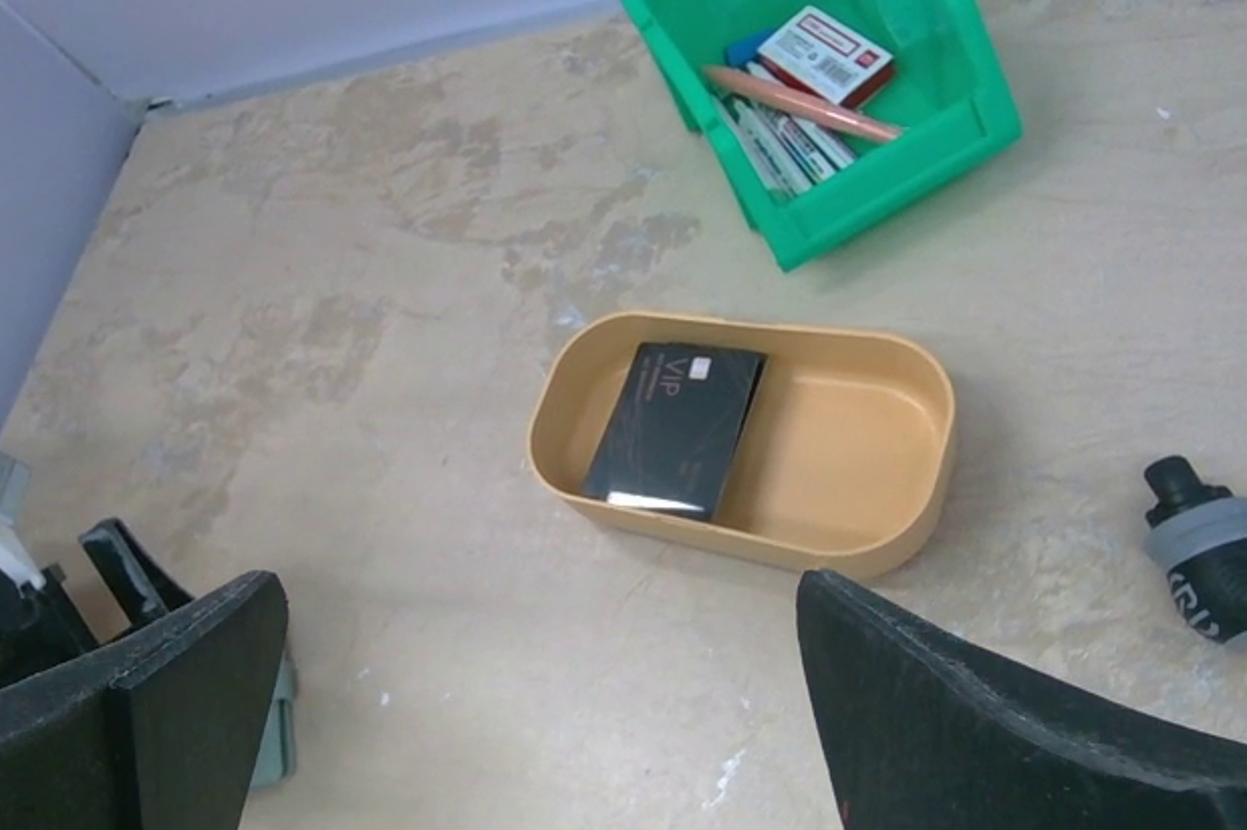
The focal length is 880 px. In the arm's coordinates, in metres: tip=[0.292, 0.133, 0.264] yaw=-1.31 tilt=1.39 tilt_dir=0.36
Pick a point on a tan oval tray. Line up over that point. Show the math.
Tan oval tray: pixel (843, 462)
Spot straight below the gripper: (832, 787)
Offset right in the picture ≈ 0.025 m
Offset up in the picture ≈ 0.138 m
Picture right, in the arm's axes = (cos(yaw), sin(yaw)) = (cos(-1.31), sin(-1.31)) = (0.258, -0.966)
Picture up, in the arm's axes = (-sin(yaw), cos(yaw)) = (0.966, 0.258)
Move = offset right × picture right + offset up × picture up = 0.025 × (0.258, -0.966) + 0.138 × (0.966, 0.258) = (0.140, 0.011) m
Goal = tip + move = (0.292, 0.133) + (0.140, 0.011) = (0.432, 0.144) m
Length of the move = √(0.140² + 0.011²) = 0.140 m
Lined up before the move (within 0.02 m)? 0.140 ≥ 0.02, so no
